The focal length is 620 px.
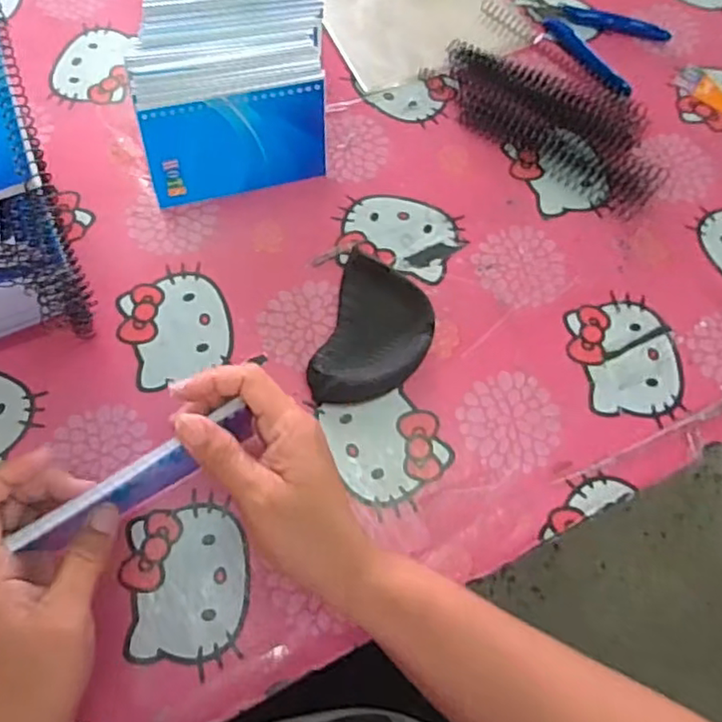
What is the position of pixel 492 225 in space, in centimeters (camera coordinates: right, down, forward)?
(9.5, -10.5, 47.3)

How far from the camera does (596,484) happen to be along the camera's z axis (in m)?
0.430

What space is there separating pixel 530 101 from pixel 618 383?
23.2 cm

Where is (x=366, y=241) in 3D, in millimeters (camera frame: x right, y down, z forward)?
(1, -91, 453)

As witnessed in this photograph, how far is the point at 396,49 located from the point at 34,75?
30.8 cm

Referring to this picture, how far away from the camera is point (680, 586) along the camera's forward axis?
122.8 centimetres

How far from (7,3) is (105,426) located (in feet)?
1.319

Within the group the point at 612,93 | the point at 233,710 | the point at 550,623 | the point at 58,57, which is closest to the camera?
the point at 233,710

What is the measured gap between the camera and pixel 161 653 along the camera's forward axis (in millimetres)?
366

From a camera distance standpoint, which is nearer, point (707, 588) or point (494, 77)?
point (494, 77)

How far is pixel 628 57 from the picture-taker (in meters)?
0.539

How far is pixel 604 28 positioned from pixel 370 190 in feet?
0.909

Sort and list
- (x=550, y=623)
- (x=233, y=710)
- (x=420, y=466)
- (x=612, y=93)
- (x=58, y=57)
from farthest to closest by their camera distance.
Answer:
(x=550, y=623) → (x=612, y=93) → (x=58, y=57) → (x=420, y=466) → (x=233, y=710)

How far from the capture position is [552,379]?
1.463 feet

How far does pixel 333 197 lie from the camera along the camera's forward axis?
460 mm

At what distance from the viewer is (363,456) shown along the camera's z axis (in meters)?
0.412

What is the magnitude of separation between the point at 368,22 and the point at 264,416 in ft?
1.257

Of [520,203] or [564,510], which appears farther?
[520,203]

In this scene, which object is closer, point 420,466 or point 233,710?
point 233,710

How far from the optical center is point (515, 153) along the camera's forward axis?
49.2 centimetres

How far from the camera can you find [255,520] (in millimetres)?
305

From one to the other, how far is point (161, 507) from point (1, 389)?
0.430ft

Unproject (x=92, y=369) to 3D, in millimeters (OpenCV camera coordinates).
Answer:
(-181, 4, 399)
